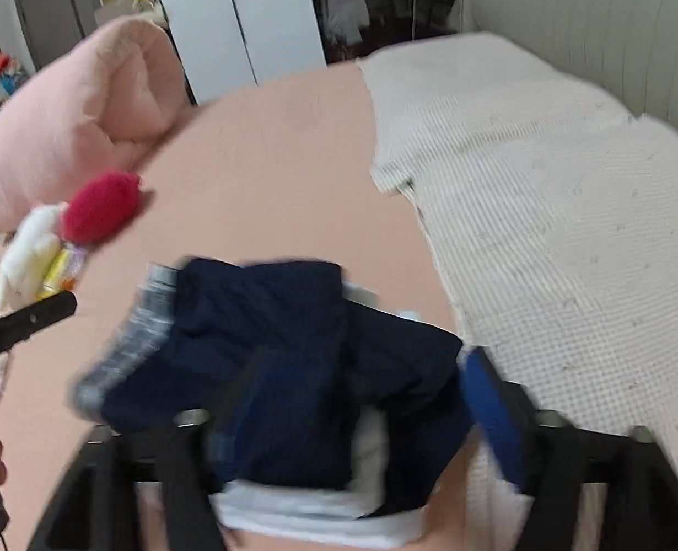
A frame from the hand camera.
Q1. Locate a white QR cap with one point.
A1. I can't spot any white QR cap.

Q2. camera to the cream waffle blanket seen at (x=563, y=235) distance pls
Report lengths in cm.
A2. Around 25.5 cm

Q3. I need to know: is the surface at (x=124, y=244) over 30 cm from the camera? Write 1 for yes and 0 for no.
A3. 1

